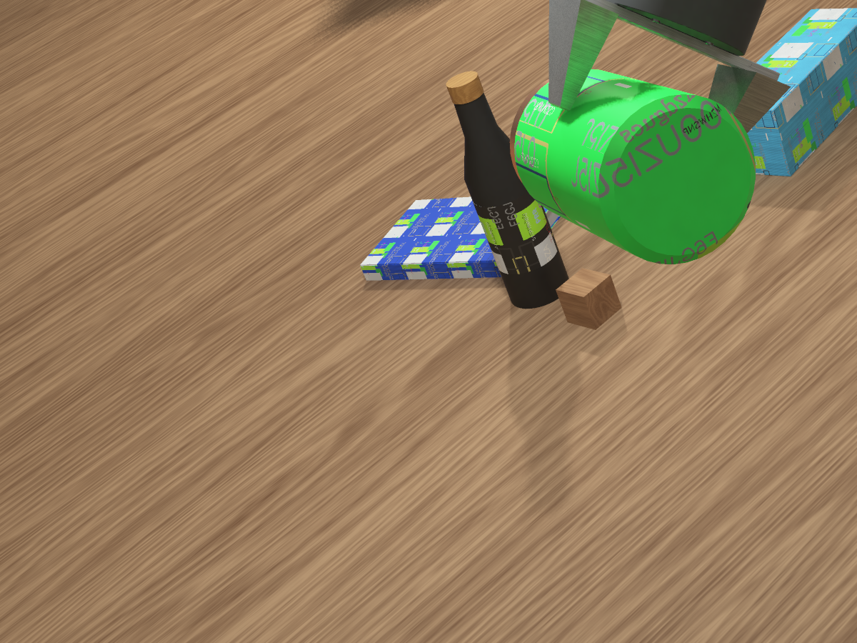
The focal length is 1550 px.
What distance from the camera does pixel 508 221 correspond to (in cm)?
142.5

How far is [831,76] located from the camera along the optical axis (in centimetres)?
154.3

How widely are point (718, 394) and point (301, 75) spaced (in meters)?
1.152

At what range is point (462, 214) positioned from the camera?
1.647 metres

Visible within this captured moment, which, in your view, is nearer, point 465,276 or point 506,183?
point 506,183

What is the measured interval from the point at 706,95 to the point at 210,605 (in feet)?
2.721

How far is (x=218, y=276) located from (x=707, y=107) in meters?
1.078

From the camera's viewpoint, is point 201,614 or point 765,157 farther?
point 765,157

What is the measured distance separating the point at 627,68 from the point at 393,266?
0.450 m

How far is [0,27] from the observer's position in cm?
311.2

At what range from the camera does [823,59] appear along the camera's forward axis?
152.9cm

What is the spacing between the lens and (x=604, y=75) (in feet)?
2.809

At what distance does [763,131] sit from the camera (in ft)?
4.917

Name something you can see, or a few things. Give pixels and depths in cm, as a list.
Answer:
- box [813,92]: 152.2 cm
- bottle [505,202]: 141.6 cm

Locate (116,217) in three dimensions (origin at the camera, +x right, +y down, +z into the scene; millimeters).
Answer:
(-411, -137, 2040)

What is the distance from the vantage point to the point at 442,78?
6.713 feet

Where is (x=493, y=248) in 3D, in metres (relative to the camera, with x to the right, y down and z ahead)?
(0.061, -0.068, 1.456)
